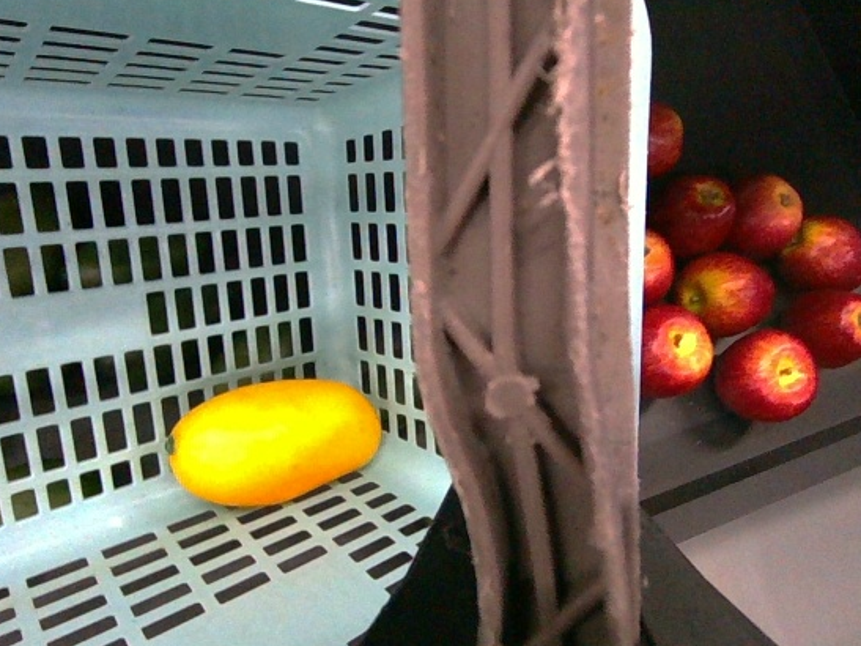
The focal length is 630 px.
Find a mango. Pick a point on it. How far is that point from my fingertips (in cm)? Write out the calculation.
Where the fingertips would meet: pixel (521, 430), depth ≈ 10.2 cm
Mango: pixel (273, 438), depth ≈ 29.8 cm
Ahead = object depth - fingertip depth = 29.8 - 10.2 = 19.6 cm
Right of the fingertips ≈ -9.8 cm
Down from the fingertips ≈ 4.0 cm
Distance = sqrt(ahead^2 + right^2 + down^2) = sqrt(19.6^2 + (-9.8)^2 + 4.0^2) = 22.3 cm
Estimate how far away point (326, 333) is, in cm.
36.1
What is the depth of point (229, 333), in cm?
32.9
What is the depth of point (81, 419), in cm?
29.7
